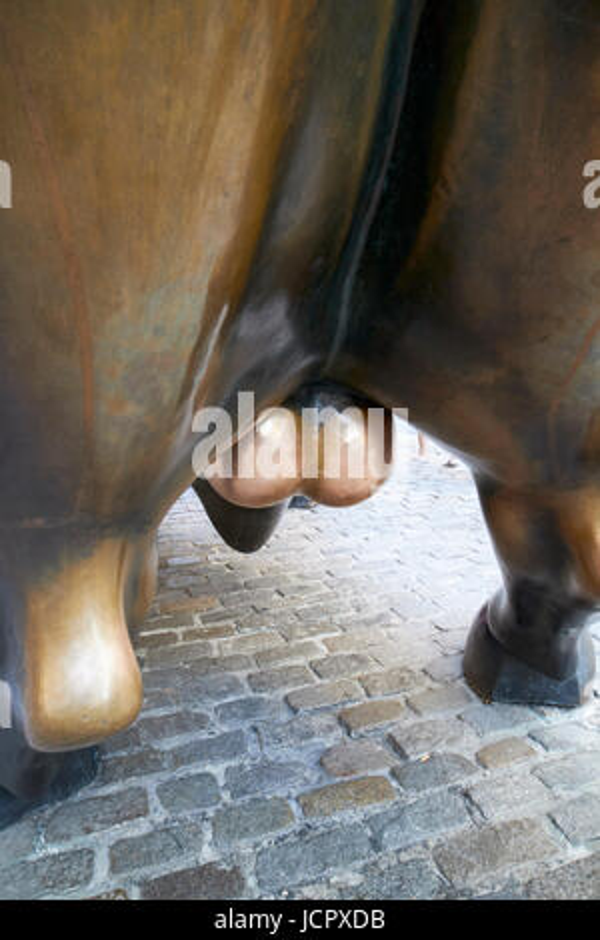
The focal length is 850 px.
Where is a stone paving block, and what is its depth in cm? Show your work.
Pixel: (493, 851)
Opposite edges: (439, 865), (549, 837)
Size in the image = √((549 - 439)² + (865 - 837)²) = 114 px
Actual size ≈ 21.0 cm
Distance from the camera = focal length × actual size / size in the image = 850 × 21.0 / 114 = 156.6 cm
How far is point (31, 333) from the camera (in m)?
0.906
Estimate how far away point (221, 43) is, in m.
0.849
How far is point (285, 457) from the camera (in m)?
1.503
